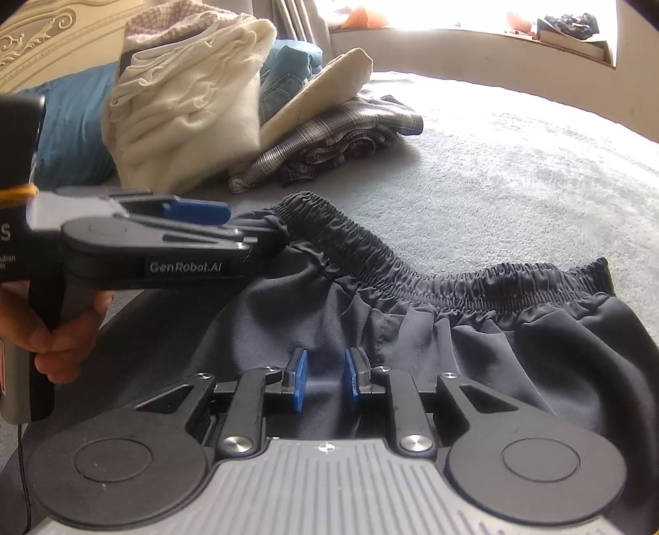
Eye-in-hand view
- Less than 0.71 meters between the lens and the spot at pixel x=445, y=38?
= no
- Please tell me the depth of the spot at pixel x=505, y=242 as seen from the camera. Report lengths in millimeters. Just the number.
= 208
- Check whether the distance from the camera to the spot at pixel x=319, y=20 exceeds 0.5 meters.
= yes
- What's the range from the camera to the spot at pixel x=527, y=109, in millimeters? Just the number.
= 418
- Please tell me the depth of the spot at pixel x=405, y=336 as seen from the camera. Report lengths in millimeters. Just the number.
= 144
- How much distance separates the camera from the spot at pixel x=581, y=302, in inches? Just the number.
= 5.1
